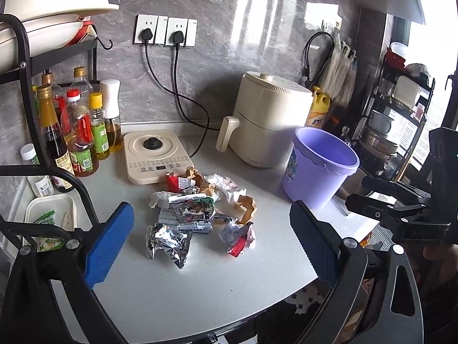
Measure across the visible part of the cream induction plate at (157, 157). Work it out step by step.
True span: about 17.2 cm
Edge pixels: (124, 160), (187, 152)
Span in the image = sqrt((187 - 124)^2 + (160 - 152)^2) = 64 px
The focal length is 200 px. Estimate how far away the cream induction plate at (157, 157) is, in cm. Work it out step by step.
Depth = focal length * true span / span in the image = 200 * 17.2 / 64 = 53.8 cm
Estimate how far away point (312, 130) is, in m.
0.501
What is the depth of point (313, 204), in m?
0.433
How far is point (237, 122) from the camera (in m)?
0.542
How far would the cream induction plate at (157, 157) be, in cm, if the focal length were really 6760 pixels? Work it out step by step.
Depth = focal length * true span / span in the image = 6760 * 17.2 / 64 = 1816.8 cm
